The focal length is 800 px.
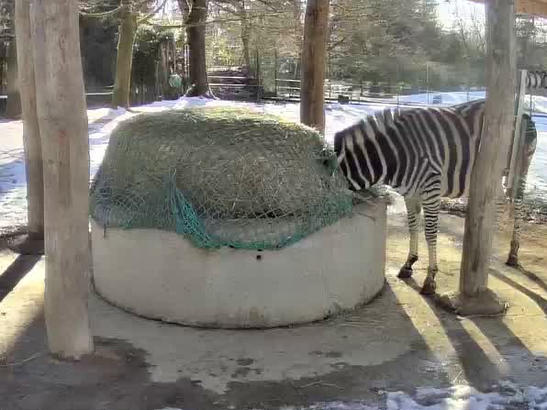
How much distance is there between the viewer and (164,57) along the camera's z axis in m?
30.5

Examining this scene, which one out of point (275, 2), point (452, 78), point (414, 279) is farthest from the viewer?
point (452, 78)

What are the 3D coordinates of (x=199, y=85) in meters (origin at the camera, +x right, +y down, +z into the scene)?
(-2.21, -3.55, 23.81)

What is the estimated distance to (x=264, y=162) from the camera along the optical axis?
6.03 meters

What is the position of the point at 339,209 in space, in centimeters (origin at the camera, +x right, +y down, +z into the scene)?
(49, 3, 619)

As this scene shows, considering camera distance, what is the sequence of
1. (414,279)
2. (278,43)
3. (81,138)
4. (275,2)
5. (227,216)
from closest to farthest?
(81,138) < (227,216) < (414,279) < (275,2) < (278,43)

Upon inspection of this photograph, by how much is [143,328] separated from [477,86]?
111 feet

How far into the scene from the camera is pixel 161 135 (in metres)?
6.28

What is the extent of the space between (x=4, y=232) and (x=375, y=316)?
14.6 ft

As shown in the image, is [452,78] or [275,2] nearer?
[275,2]

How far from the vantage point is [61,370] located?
5.05 m

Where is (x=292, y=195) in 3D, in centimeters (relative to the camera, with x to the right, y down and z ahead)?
(13, -7, 601)

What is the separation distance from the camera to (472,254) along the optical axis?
6.57 m

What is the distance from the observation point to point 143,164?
6.21 meters

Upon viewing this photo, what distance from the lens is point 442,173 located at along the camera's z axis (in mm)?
7534

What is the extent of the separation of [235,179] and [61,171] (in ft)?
4.82

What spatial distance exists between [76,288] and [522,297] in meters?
3.83

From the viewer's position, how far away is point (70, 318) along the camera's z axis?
5.16 m

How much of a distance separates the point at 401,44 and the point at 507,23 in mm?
32939

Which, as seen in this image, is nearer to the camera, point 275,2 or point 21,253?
point 21,253

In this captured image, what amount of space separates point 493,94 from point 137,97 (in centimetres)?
2326

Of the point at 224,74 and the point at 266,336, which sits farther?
the point at 224,74

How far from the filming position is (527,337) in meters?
6.03
